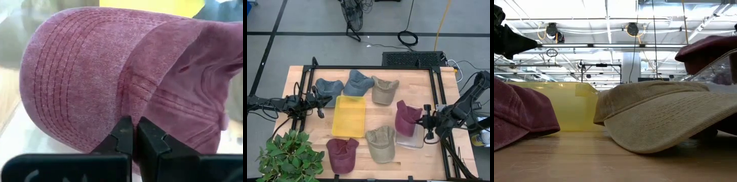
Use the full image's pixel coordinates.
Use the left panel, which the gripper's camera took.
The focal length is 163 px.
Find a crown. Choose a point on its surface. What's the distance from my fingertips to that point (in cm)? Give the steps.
Where the fingertips would meet: pixel (132, 119), depth ≈ 10.9 cm
Crown: pixel (128, 107), depth ≈ 9.4 cm
Forward = object depth − fingertip depth = 9.4 − 10.9 = -1.5 cm
Right of the fingertips ≈ -0.4 cm
Down from the fingertips ≈ -1.0 cm
Distance = √(forward² + right² + down²) = √((-1.5)² + (-0.4)² + (-1.0)²) = 1.8 cm
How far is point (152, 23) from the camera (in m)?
0.109
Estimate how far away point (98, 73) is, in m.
0.102
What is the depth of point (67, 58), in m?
0.109
